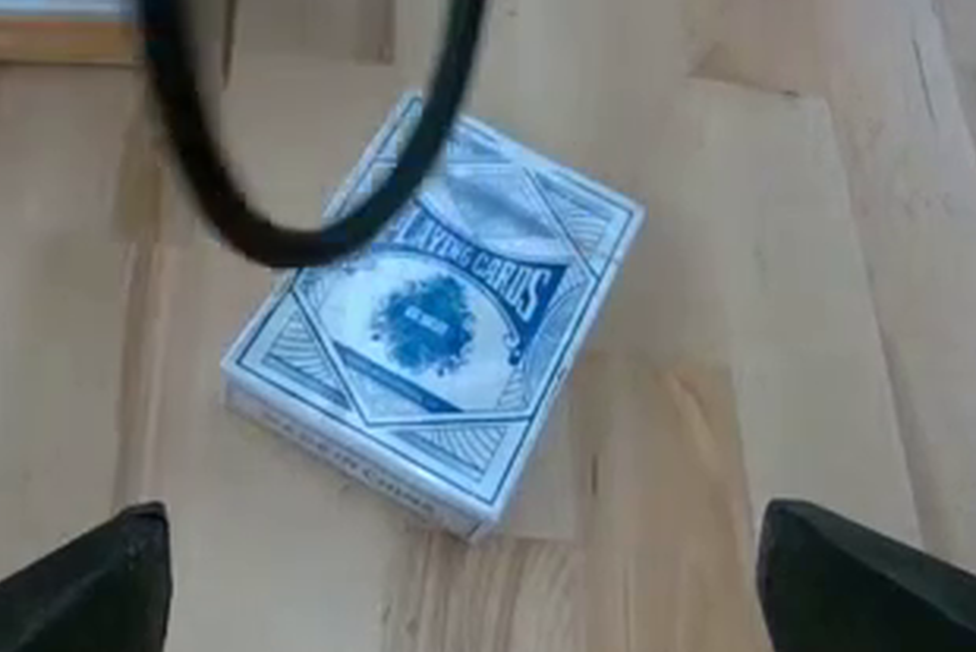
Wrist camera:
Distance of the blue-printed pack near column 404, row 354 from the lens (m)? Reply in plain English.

The blue-printed pack near column 404, row 354 sits 0.22 m from the camera.

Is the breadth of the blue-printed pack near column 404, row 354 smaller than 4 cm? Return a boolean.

false

